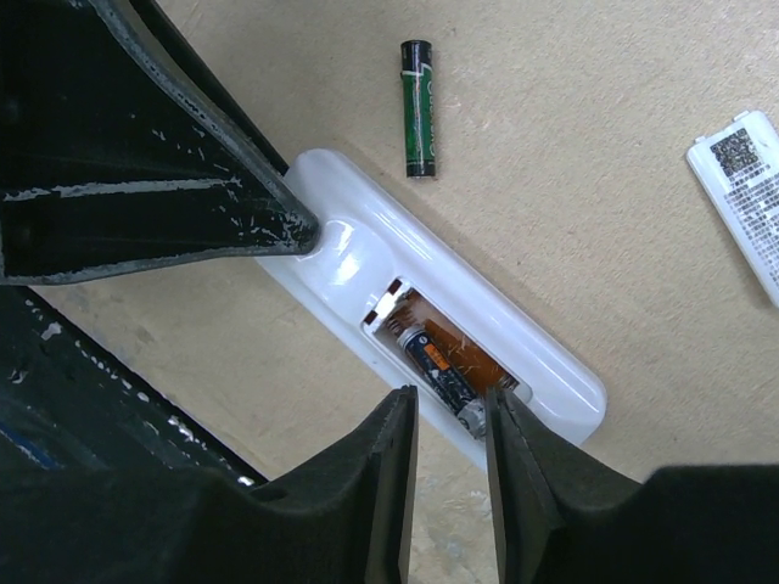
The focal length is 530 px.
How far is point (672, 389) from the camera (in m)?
0.173
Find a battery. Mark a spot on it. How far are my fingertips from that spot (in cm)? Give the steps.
Where the fingertips would meet: pixel (452, 393), depth ≈ 14.8 cm
Battery: pixel (418, 116), depth ≈ 17.0 cm
Forward = object depth - fingertip depth = 17.0 - 14.8 = 2.2 cm
Right of the fingertips ≈ -1.1 cm
Down from the fingertips ≈ -8.5 cm
Distance = sqrt(forward^2 + right^2 + down^2) = sqrt(2.2^2 + (-1.1)^2 + (-8.5)^2) = 8.8 cm
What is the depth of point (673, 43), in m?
0.157
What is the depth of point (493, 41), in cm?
16.9
